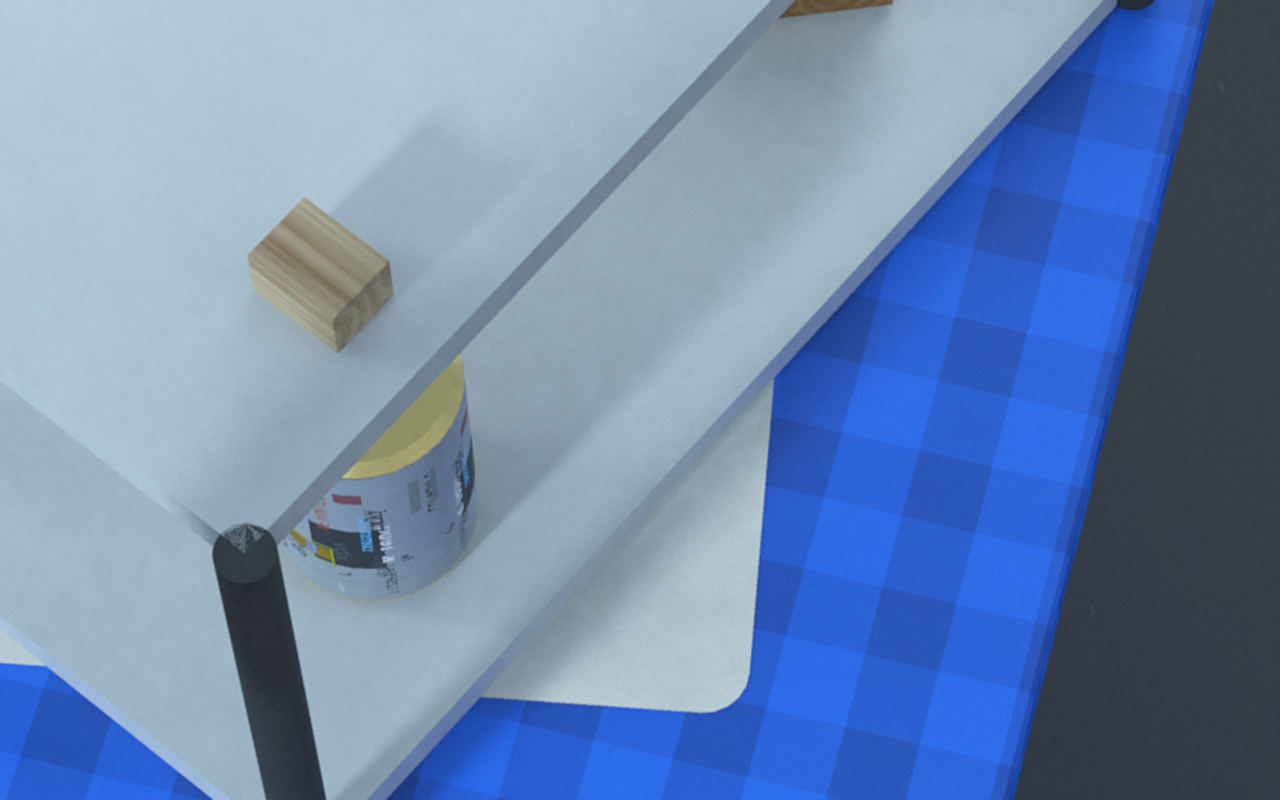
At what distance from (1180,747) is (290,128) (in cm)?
116.0

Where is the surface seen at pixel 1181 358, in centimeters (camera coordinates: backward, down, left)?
(-287.2, -2.2, -28.8)

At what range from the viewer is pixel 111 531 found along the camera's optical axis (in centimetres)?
194.0

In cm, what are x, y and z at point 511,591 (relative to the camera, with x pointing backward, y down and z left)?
(-192.6, 6.8, 4.6)

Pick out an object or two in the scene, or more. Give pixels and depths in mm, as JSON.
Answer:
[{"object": "block", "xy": [321, 275], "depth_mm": 1664}]

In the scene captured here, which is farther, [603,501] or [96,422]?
[603,501]

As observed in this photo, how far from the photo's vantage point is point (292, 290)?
65.47 inches

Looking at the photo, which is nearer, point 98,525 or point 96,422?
point 96,422

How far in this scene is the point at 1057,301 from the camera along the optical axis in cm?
199.2

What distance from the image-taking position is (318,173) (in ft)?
5.599

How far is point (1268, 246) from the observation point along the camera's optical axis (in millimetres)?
2901

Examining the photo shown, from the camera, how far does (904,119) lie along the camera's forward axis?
2007mm

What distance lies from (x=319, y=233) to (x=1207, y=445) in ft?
4.090

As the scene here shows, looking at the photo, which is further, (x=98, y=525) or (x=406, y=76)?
(x=98, y=525)

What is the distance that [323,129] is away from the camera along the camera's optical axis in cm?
171.4

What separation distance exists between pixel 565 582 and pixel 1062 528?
0.597 feet

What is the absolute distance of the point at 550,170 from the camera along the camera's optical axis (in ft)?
5.595

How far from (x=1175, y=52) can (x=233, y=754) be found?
0.451 meters
